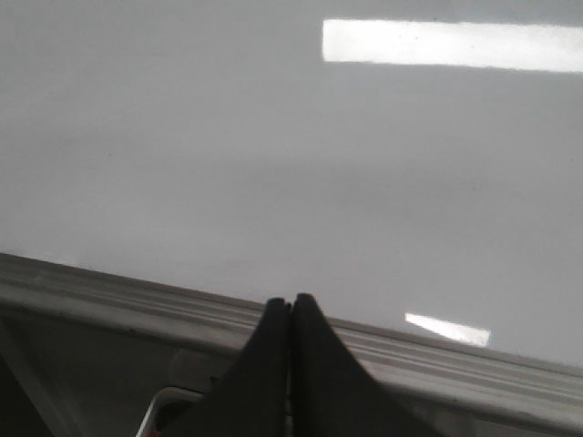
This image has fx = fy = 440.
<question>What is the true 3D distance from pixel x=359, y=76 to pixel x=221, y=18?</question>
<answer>7.7 centimeters</answer>
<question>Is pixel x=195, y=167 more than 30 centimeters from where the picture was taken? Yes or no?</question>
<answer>No</answer>
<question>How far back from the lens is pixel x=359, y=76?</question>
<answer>21.8 centimeters</answer>
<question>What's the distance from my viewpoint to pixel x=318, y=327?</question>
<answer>9.6 centimeters</answer>
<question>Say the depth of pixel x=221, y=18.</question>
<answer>22.9 centimeters</answer>
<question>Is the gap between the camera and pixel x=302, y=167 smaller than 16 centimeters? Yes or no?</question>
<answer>No</answer>
